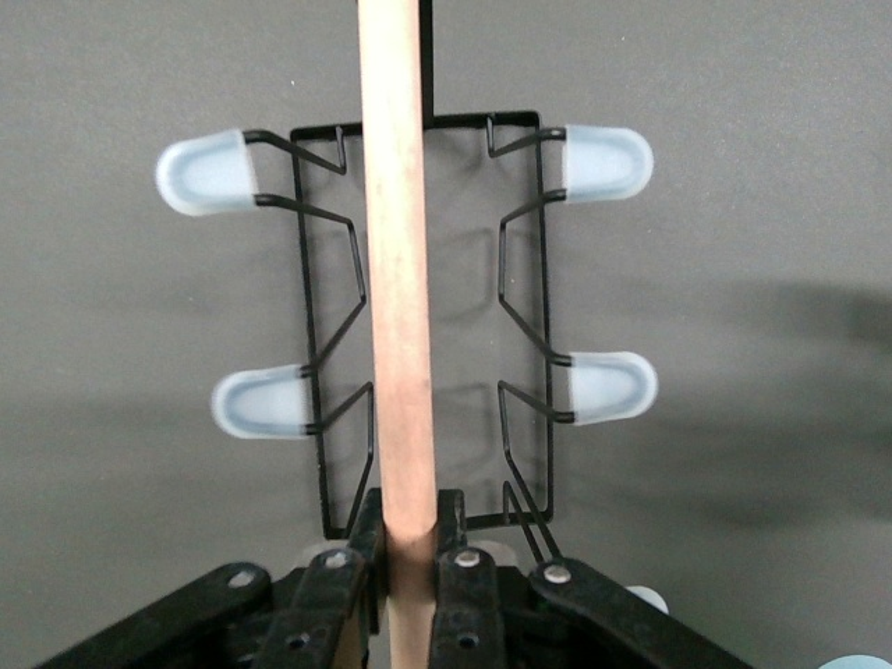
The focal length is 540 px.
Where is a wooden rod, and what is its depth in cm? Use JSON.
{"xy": [388, 21], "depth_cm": 10.9}
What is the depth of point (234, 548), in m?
0.322
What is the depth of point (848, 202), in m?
0.306
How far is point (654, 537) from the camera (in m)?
0.331
